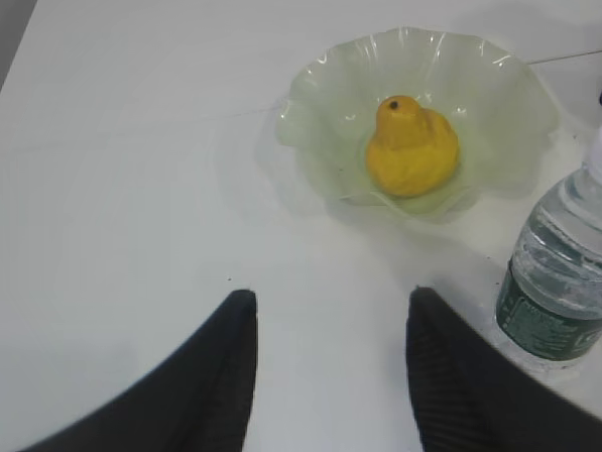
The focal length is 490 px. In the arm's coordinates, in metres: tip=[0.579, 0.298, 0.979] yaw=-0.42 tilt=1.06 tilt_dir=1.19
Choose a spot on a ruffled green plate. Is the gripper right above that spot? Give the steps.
Ruffled green plate: at (473, 80)
Going straight down, the gripper lands: below the picture
Gap right in the picture ~ 0.120 m
Gap up in the picture ~ 0.314 m
Picture right, in the arm's axes = (cos(yaw), sin(yaw)) = (cos(-0.42), sin(-0.42)) = (0.913, -0.408)
Picture up, in the arm's axes = (-sin(yaw), cos(yaw)) = (0.408, 0.913)
Move = gap right * picture right + gap up * picture up = 0.120 * (0.913, -0.408) + 0.314 * (0.408, 0.913) = (0.238, 0.238) m
New position = tip + move = (0.579, 0.298) + (0.238, 0.238) = (0.817, 0.536) m
Length of the move = sqrt(0.238**2 + 0.238**2) = 0.337 m
Lined up (within 0.02 m)? 0.337 >= 0.02, so no
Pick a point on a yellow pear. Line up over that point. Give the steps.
Yellow pear: at (410, 150)
Going straight down, the gripper lands: below the picture
Gap right in the picture ~ 0.052 m
Gap up in the picture ~ 0.208 m
Picture right, in the arm's axes = (cos(yaw), sin(yaw)) = (cos(-0.42), sin(-0.42)) = (0.913, -0.408)
Picture up, in the arm's axes = (-sin(yaw), cos(yaw)) = (0.408, 0.913)
Move = gap right * picture right + gap up * picture up = 0.052 * (0.913, -0.408) + 0.208 * (0.408, 0.913) = (0.132, 0.169) m
New position = tip + move = (0.579, 0.298) + (0.132, 0.169) = (0.711, 0.467) m
Length of the move = sqrt(0.132**2 + 0.169**2) = 0.214 m
Lined up to begin with (within 0.02 m)? 0.214 >= 0.02, so no
